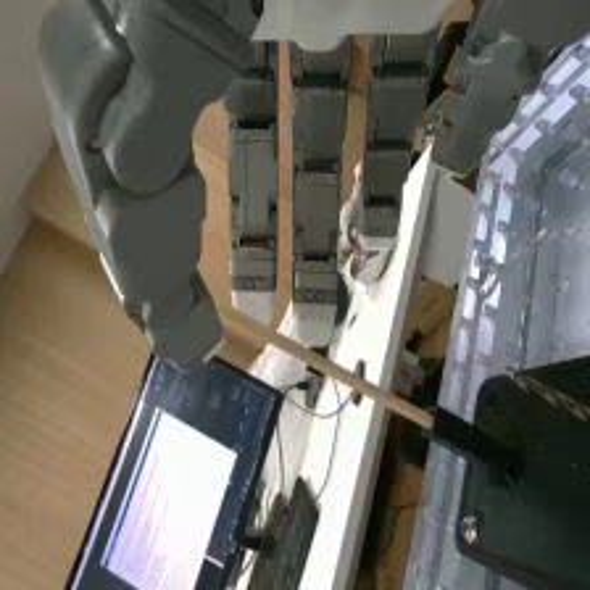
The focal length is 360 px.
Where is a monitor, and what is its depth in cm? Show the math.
Position in the image: (177, 499)
Opposite edges: (115, 463), (248, 512)
Span in the image = √((248 − 115)² + (512 − 463)²) = 142 px
Physical span ≈ 32.1 cm
Depth = focal length × physical span / span in the image = 360 × 32.1 / 142 = 81.4 cm
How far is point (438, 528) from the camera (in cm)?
21.8
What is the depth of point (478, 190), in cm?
30.6
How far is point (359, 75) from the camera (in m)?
3.059
